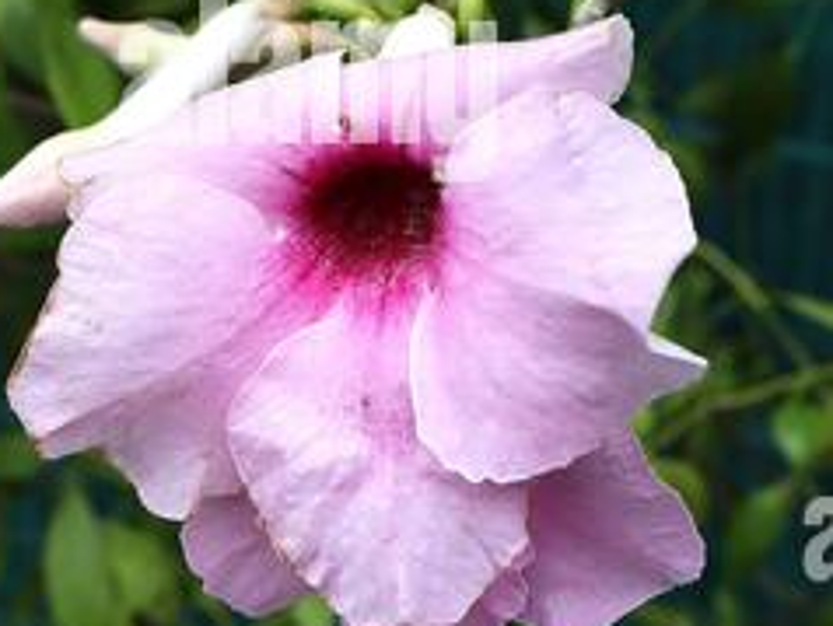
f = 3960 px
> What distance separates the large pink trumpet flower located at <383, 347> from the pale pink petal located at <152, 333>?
About 21mm.
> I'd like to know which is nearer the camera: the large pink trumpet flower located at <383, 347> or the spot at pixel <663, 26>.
The large pink trumpet flower located at <383, 347>.
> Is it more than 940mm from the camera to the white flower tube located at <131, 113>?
No.
